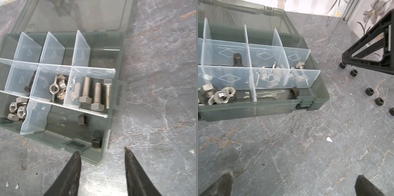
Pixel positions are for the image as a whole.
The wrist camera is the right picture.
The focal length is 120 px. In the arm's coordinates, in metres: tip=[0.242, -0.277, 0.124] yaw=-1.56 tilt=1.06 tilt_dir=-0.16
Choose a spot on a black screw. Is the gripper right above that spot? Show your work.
Black screw: at (237, 58)
Where the gripper would land: (269, 188)
Error right in the picture ≈ -0.086 m
Error up in the picture ≈ 0.201 m
Picture right, in the arm's axes = (cos(yaw), sin(yaw)) = (cos(-1.56), sin(-1.56)) = (0.011, -1.000)
Picture up, in the arm's axes = (-sin(yaw), cos(yaw)) = (1.000, 0.011)
Move = error right × picture right + error up × picture up = -0.086 × (0.011, -1.000) + 0.201 × (1.000, 0.011) = (0.200, 0.088) m
New position = tip + move = (0.242, -0.277) + (0.200, 0.088) = (0.442, -0.189) m
Length of the move = √(0.200² + 0.088²) = 0.219 m
Lined up (within 0.02 m)? 0.219 ≥ 0.02, so no
